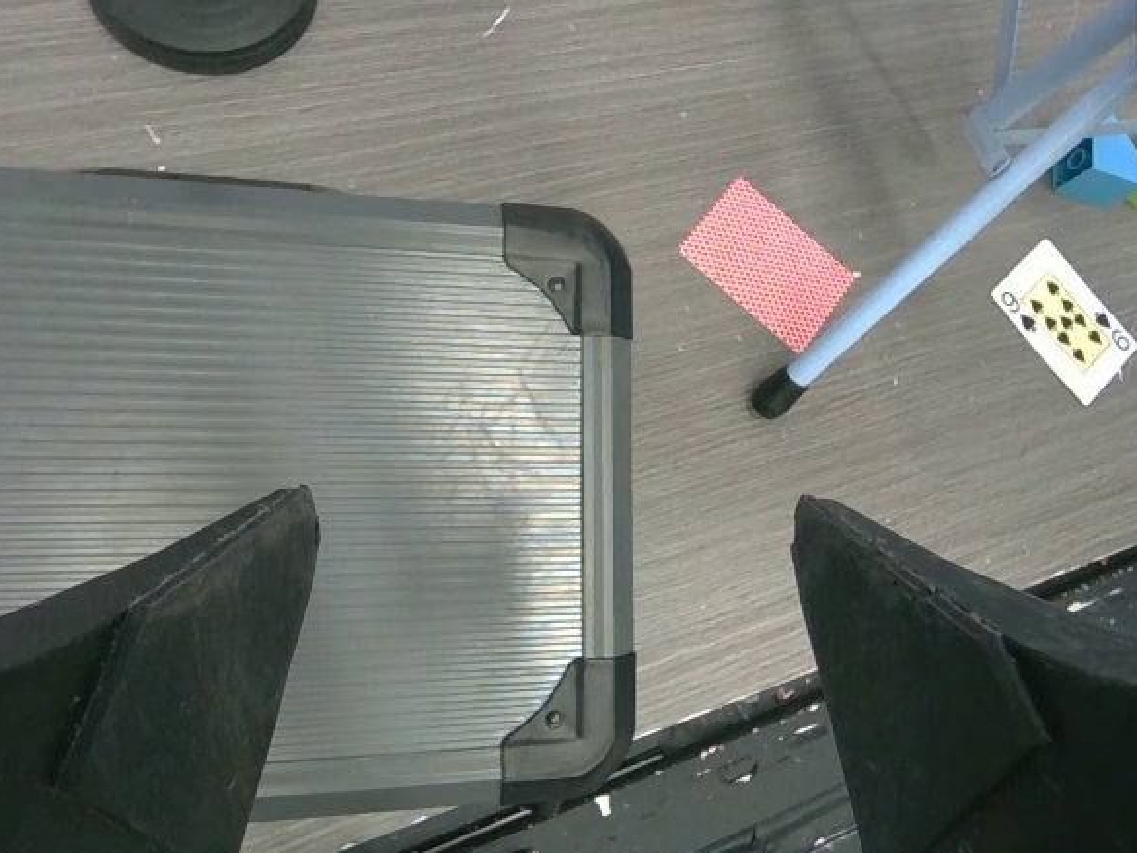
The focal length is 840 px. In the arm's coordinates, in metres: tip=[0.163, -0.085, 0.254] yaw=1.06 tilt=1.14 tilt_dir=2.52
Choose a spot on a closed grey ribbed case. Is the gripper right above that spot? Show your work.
Closed grey ribbed case: pixel (129, 361)
Where the gripper would land: (456, 559)
Gap right in the image ≈ -0.105 m
Gap up in the image ≈ 0.059 m
Image right, in the arm's axes = (cos(yaw), sin(yaw)) = (cos(1.06), sin(1.06)) = (0.489, 0.872)
Image up, in the arm's axes = (-sin(yaw), cos(yaw)) = (-0.872, 0.489)
Move = gap right * image right + gap up * image up = -0.105 * (0.489, 0.872) + 0.059 * (-0.872, 0.489) = (-0.103, -0.063) m
Target = tip + move = (0.163, -0.085) + (-0.103, -0.063) = (0.060, -0.148) m
Distance to move = sqrt((-0.103)^2 + (-0.063)^2) = 0.121 m
Lined up (within 0.02 m)? 0.121 >= 0.02, so no
